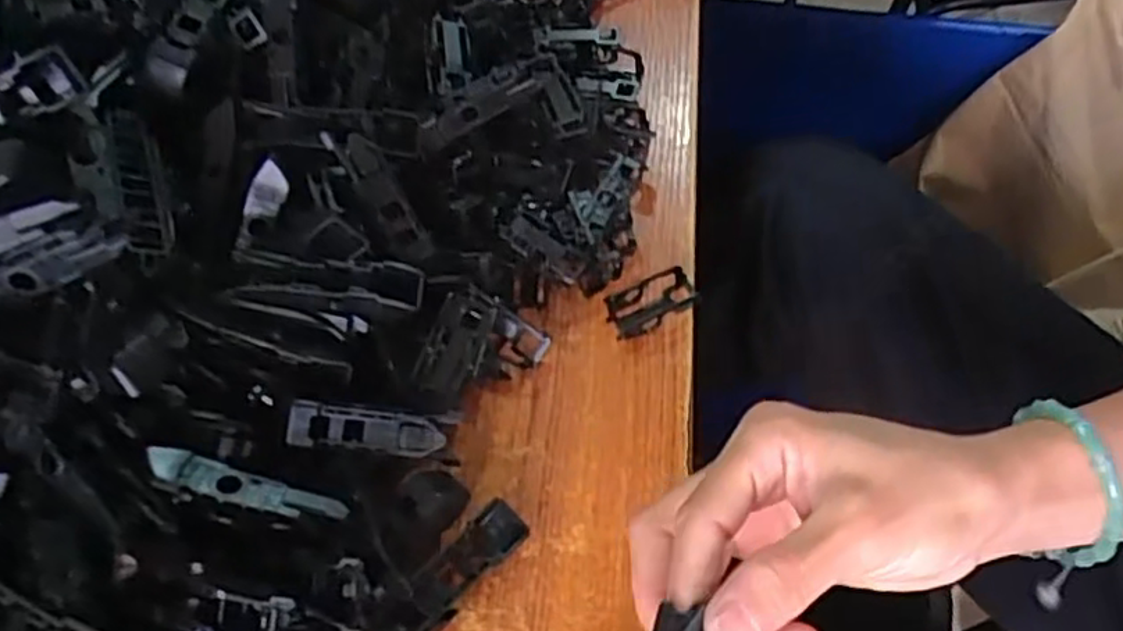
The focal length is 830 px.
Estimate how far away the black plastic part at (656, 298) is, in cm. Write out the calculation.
Endpoints: (609, 323), (693, 284)
True size: about 4.0 cm
Size in pixels = sqrt((693 - 609)^2 + (323 - 284)^2) = 93 px
Distance from the camera = focal length * true size / size in pixels = 830 * 4.0 / 93 = 35.7 cm
